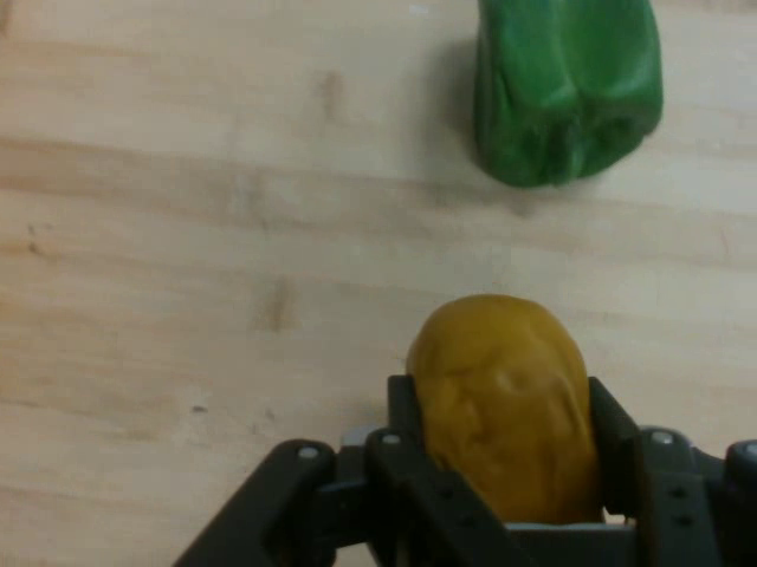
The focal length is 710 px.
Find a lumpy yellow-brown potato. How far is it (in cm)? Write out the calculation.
Pixel: (503, 396)
Edges: (423, 421), (588, 402)
Size in pixels = sqrt((588 - 423)^2 + (421 - 402)^2) = 166 px
True size: about 3.7 cm
Depth = focal length * true size / size in pixels = 710 * 3.7 / 166 = 15.8 cm
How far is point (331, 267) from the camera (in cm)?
30.1
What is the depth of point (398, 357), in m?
0.291
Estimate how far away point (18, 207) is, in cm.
30.8
